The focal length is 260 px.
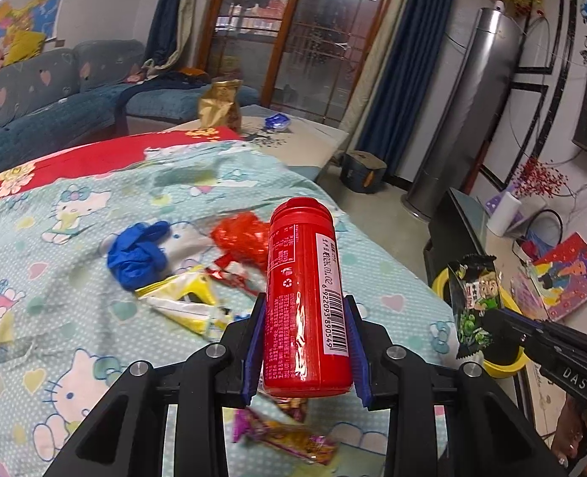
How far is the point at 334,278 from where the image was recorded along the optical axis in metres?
0.108

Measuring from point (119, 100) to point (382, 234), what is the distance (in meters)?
2.146

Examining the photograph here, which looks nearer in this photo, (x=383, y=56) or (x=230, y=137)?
(x=230, y=137)

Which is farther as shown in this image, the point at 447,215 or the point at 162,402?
the point at 447,215

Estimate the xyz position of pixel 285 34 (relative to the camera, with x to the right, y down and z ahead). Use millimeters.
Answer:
(-103, -1840, 1817)

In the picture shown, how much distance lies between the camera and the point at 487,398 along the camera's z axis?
0.155 ft

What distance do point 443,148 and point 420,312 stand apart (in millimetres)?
1710

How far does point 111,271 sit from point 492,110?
2137mm

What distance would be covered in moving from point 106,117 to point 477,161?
2817 mm

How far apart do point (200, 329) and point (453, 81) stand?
7.626 ft

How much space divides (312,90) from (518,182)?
1.940 metres

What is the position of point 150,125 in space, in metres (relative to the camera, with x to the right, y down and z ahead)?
(-1.001, -0.775, 1.478)

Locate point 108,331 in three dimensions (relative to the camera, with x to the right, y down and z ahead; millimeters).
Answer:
(-161, 80, 173)

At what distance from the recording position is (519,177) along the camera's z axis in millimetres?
828

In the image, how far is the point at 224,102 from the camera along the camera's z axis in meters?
0.897

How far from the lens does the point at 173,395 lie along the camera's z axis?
0.063 m

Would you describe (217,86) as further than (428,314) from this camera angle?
Yes

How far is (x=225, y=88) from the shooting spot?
0.857 m

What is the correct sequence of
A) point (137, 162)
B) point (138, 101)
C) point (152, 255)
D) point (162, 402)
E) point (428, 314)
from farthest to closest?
point (138, 101), point (137, 162), point (428, 314), point (152, 255), point (162, 402)

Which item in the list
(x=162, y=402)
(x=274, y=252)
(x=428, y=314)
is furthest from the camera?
(x=428, y=314)

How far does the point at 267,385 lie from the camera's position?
0.271ft

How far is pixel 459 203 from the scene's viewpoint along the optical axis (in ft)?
3.521

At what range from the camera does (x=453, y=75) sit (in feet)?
4.887
